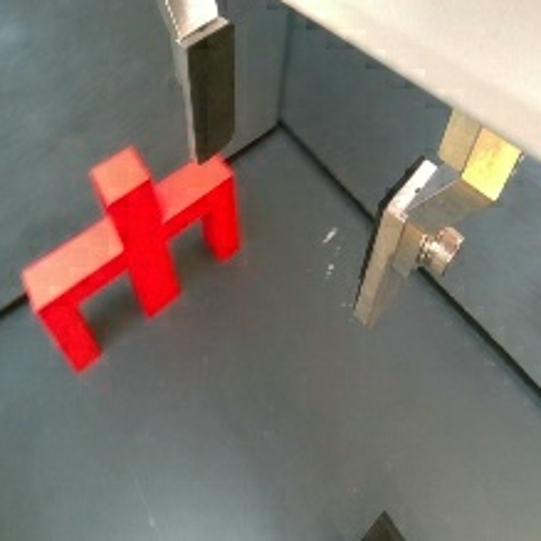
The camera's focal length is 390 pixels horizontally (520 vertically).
What's the camera depth reading for the point at (161,248)?
290 millimetres
What depth would a depth sensor at the camera report for the point at (394,144)?
356 millimetres
Tell me the distance between the point at (492,473) and the point at (117,119).
366 millimetres
Looking at this photo, what's the depth of the point at (117,119)?
349 millimetres
which is nearer, the point at (374,527) or the point at (87,314)
The point at (374,527)
Compute the depth of the point at (85,403) in camera coordinates.
284 millimetres
Looking at this photo, what's the depth of the point at (492,473)?
262 millimetres
distance the point at (161,248) and the point at (87,314)
89 millimetres
